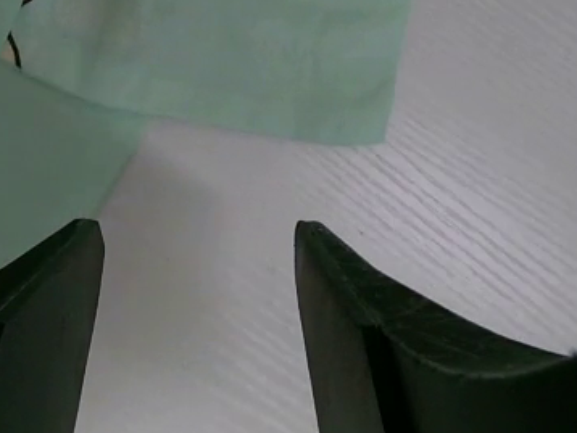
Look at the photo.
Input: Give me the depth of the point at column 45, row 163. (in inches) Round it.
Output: 7
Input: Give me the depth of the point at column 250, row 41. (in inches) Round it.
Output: 8
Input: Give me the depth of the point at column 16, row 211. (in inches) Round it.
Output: 7
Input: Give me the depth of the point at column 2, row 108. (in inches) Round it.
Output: 7
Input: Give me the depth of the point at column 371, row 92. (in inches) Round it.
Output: 8
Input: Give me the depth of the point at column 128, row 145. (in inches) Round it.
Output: 8
